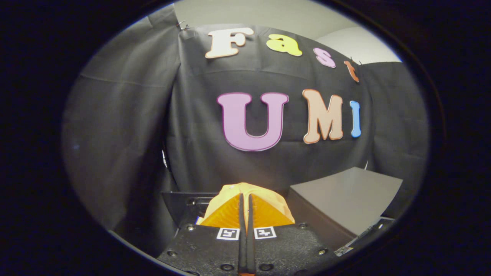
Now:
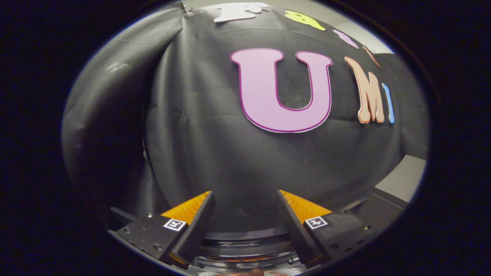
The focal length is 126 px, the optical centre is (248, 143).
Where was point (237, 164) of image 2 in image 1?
[220, 169]
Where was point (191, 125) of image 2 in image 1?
[193, 145]
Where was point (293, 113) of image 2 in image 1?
[255, 139]
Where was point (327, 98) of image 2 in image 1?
[278, 128]
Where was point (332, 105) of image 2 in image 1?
[283, 133]
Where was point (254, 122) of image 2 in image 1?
[231, 144]
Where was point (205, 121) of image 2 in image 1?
[201, 143]
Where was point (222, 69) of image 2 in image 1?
[211, 105]
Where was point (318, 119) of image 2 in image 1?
[272, 142]
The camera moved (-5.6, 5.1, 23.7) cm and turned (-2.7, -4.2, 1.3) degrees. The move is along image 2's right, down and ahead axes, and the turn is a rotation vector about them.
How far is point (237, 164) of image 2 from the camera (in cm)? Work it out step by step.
Match in image 1: (220, 169)
Lens distortion: too large to triangulate
Depth by eye ≈ 36.4 cm
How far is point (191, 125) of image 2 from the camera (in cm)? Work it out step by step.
Match in image 1: (193, 145)
Lens distortion: too large to triangulate
Depth by eye ≈ 33.0 cm
